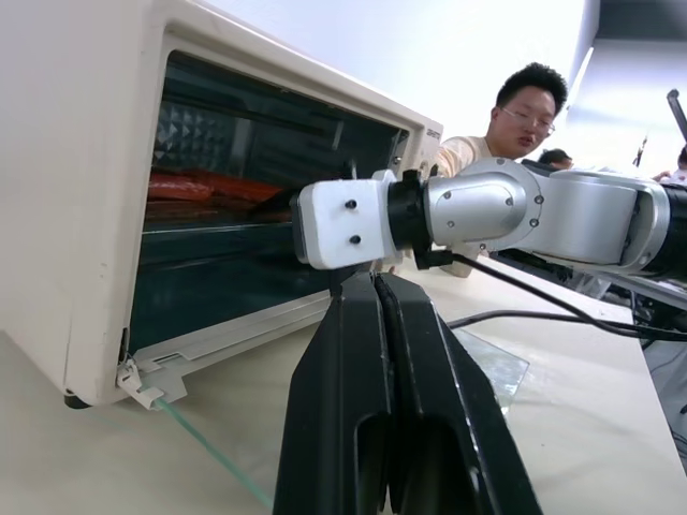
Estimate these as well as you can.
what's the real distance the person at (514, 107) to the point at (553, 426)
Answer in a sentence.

Measured in 3D, the distance from the person at (514, 107) to the point at (553, 426) is 887 millimeters.

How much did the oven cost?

I can't tell what the oven cost from a photo.

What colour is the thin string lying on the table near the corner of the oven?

The string is pale green.

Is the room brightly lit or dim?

The room is brightly lit, though the inside of the oven looks dark.

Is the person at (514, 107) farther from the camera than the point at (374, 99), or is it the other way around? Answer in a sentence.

As for the person at (514, 107) and the point at (374, 99), the farther away is the person at (514, 107).

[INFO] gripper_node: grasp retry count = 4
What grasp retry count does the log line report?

4 retries

